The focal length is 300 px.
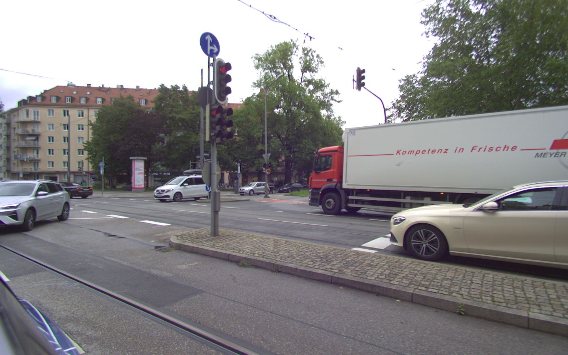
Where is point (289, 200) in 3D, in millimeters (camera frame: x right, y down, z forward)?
(782, 1835, 22879)

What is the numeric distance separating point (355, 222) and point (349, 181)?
2.30m

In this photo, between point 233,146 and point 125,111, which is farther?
point 233,146

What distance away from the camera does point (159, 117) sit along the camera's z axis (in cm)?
4385

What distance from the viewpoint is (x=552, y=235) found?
427 cm

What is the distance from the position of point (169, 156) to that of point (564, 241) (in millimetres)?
43088

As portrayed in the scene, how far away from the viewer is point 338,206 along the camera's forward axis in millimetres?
13007

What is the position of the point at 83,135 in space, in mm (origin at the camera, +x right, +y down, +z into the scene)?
(-44156, -9098, 66424)

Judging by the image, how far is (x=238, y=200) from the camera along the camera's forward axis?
73.3ft

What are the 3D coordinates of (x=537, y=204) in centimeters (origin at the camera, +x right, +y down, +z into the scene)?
(412, 44, 470)

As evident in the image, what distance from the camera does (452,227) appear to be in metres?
5.09

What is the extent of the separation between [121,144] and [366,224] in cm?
3885

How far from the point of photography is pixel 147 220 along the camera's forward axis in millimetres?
10693

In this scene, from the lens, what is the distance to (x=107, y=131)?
4272 cm

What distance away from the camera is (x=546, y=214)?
14.4ft

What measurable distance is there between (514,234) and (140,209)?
1500 cm

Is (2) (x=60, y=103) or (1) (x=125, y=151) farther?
(2) (x=60, y=103)

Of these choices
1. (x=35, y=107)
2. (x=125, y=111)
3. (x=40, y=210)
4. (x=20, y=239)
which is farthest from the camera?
(x=35, y=107)

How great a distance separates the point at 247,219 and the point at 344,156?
518 cm

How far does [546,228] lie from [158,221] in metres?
10.3

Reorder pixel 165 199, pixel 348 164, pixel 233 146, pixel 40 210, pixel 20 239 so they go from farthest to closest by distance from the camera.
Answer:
pixel 233 146 > pixel 165 199 > pixel 348 164 > pixel 40 210 > pixel 20 239

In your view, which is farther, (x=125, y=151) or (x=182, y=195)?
(x=125, y=151)

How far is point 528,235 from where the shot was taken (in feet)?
14.8
